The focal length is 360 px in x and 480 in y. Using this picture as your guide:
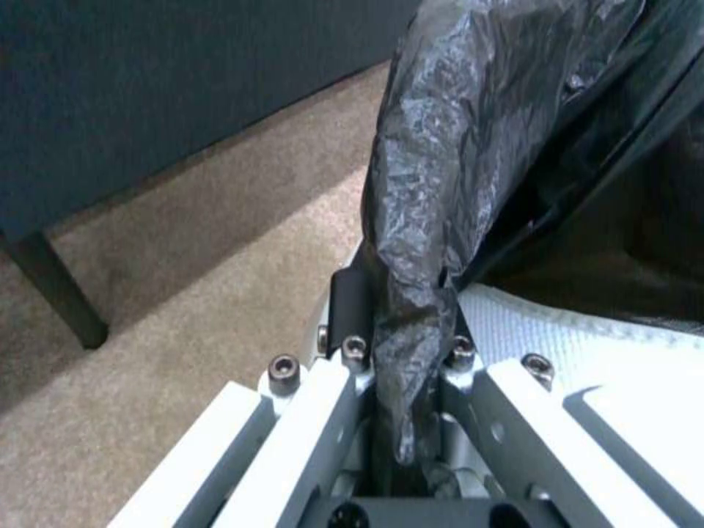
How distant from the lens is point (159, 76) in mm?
229

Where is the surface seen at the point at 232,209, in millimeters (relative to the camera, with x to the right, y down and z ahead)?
(-165, -54, 498)

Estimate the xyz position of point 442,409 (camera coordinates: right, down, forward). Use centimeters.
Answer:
(2.5, 3.0, 9.8)

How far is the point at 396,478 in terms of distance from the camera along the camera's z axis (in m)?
0.09

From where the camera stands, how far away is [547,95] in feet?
0.45

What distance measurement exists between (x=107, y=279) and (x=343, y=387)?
0.44 metres

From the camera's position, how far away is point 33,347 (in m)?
0.37

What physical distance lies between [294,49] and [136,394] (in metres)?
0.31

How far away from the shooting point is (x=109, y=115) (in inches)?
8.70

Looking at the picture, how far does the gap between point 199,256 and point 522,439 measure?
17.71 inches

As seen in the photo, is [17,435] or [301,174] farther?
[301,174]

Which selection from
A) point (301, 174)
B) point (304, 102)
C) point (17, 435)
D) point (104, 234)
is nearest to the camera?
point (17, 435)

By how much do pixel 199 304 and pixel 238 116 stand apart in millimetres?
211

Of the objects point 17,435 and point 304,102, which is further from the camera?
point 304,102

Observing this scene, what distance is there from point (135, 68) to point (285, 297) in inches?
11.18

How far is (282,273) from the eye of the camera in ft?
1.58

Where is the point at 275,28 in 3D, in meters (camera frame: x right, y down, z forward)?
(-0.058, -0.132, 0.272)

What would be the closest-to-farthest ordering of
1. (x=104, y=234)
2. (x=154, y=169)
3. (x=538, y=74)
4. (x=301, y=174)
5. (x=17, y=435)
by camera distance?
(x=538, y=74)
(x=154, y=169)
(x=17, y=435)
(x=104, y=234)
(x=301, y=174)

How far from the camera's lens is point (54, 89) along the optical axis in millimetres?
193

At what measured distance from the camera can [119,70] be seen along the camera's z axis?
8.27 inches

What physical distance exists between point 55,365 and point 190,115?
274 mm

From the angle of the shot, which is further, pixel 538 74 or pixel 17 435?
pixel 17 435

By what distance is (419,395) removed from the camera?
0.294 ft
